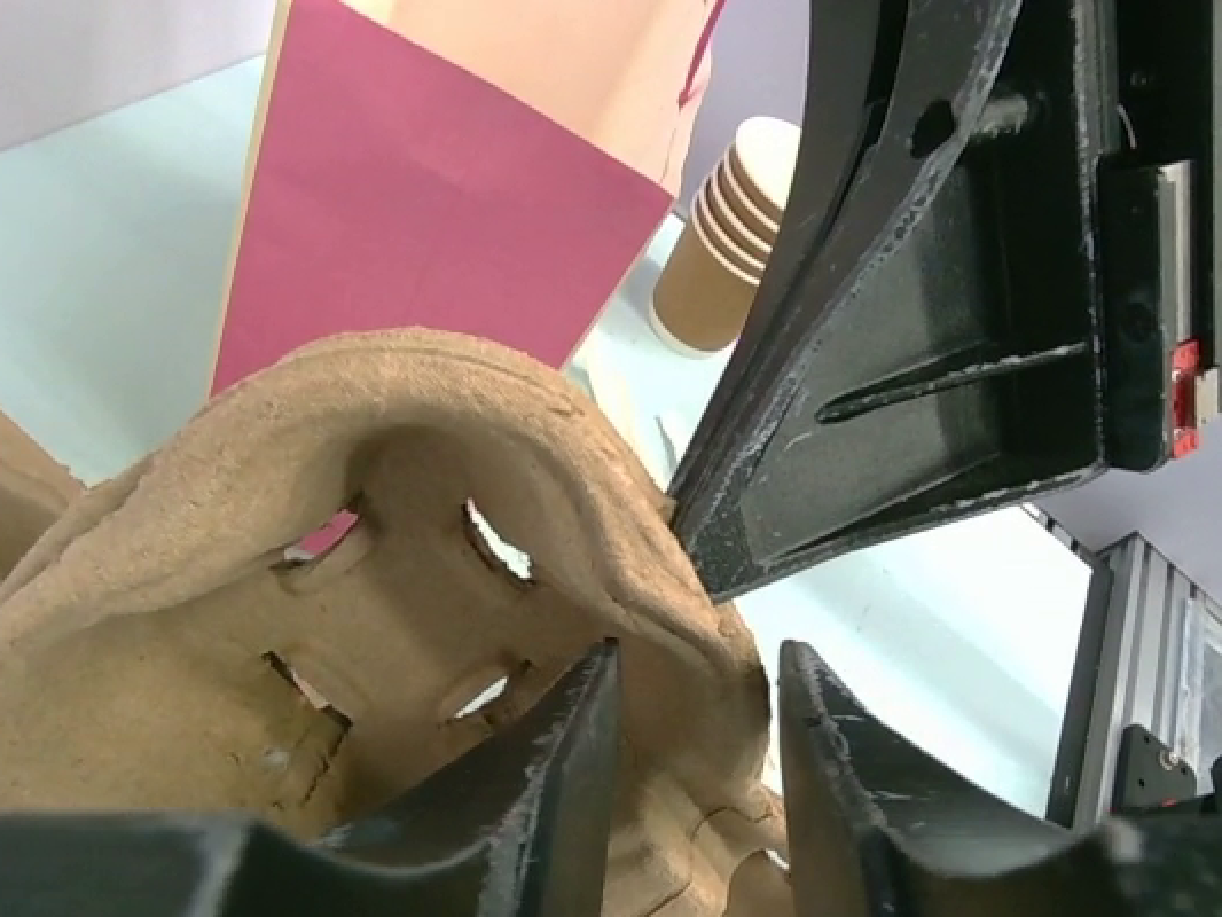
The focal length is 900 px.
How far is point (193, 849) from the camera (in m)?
0.03
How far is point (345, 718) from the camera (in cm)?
15.9
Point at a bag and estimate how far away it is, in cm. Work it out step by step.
Pixel: (461, 170)
Edges: (244, 194), (672, 194)
Size in pixels = 672 - 244 = 428 px
True size ≈ 12.6 cm
Distance = focal length × true size / size in pixels = 900 × 12.6 / 428 = 26.5 cm
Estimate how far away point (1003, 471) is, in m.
0.17
